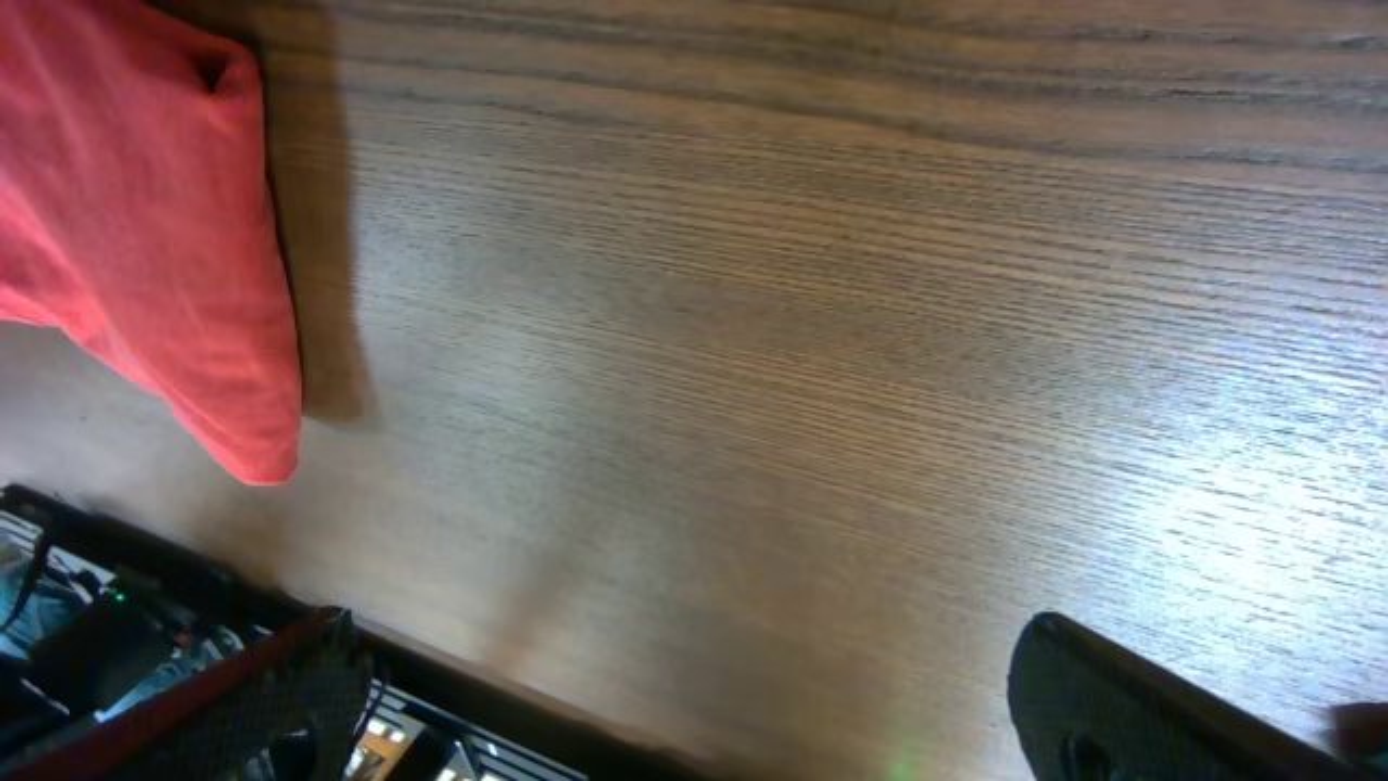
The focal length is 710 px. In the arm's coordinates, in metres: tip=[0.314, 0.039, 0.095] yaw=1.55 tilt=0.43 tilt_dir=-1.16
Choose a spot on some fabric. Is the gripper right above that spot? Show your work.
Fabric: at (142, 267)
Spot straight below the gripper: (856, 305)
Gap right in the picture ≈ -0.246 m
Gap up in the picture ≈ -0.023 m (measured in the arm's xy plane; from this camera angle, the point appears above the landing spot)
Picture right, in the arm's axes = (cos(yaw), sin(yaw)) = (cos(1.55), sin(1.55)) = (0.021, 1.000)
Picture up, in the arm's axes = (-sin(yaw), cos(yaw)) = (-1.000, 0.021)
Move = gap right * picture right + gap up * picture up = -0.246 * (0.021, 1.000) + (-0.023) * (-1.000, 0.021) = (0.018, -0.246) m
Target = tip + move = (0.314, 0.039) + (0.018, -0.246) = (0.332, -0.207) m
Distance to move = sqrt(0.018^2 + (-0.246)^2) = 0.247 m
Lined up (within 0.02 m)? 0.247 >= 0.02, so no
